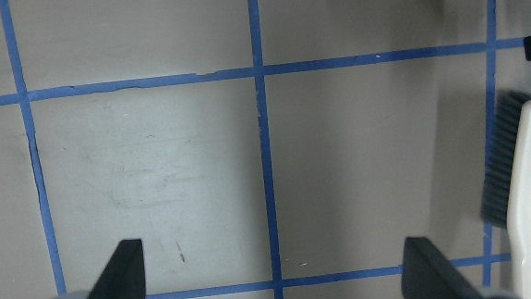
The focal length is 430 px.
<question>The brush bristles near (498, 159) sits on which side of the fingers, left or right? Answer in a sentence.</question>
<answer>To bring the tool in line with the brush bristles near (498, 159), nudge it right.</answer>
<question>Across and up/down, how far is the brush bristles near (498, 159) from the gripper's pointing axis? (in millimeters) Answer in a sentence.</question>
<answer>The in-plane displacement from the gripper axis to the brush bristles near (498, 159) amounts to 256 mm to the right and 46 mm down.</answer>
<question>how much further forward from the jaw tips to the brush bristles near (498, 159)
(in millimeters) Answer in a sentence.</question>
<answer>Ignoring sideways offset, the brush bristles near (498, 159) is ahead of the fingertips along the approach axis by 308 mm.</answer>
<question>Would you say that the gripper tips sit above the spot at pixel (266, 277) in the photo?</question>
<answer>Yes.</answer>
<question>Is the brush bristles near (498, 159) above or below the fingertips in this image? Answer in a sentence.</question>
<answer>In the image, the brush bristles near (498, 159) is above the fingertips.</answer>
